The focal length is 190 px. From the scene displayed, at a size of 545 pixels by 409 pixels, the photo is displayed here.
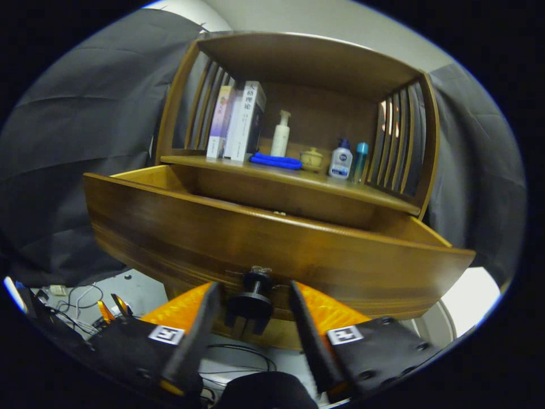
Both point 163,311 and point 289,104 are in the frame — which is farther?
point 289,104

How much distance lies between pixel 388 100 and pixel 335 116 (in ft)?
0.71

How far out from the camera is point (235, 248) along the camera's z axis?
140 millimetres

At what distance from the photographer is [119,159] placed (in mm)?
660

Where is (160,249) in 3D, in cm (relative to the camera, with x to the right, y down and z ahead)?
(-10.9, 5.0, 15.5)

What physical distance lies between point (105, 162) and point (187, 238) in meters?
0.89

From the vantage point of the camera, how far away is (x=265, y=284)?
0.14 meters

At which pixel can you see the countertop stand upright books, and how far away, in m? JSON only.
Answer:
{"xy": [238, 120], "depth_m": 0.431}

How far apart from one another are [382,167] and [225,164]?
448 millimetres

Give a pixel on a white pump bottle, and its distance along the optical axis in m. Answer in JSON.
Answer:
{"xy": [280, 134], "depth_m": 0.511}

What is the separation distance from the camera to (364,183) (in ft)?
1.93

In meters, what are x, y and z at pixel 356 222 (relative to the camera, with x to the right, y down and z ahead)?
(0.216, 0.050, 0.438)

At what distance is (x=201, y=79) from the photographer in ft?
1.18

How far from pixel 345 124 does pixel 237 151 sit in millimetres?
399

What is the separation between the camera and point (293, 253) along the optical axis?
0.13m

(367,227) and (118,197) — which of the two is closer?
(118,197)

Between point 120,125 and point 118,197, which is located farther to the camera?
point 120,125

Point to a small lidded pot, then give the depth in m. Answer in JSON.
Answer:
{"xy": [311, 158], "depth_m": 0.525}

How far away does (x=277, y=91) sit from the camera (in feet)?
1.85

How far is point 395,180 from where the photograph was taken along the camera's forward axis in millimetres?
401
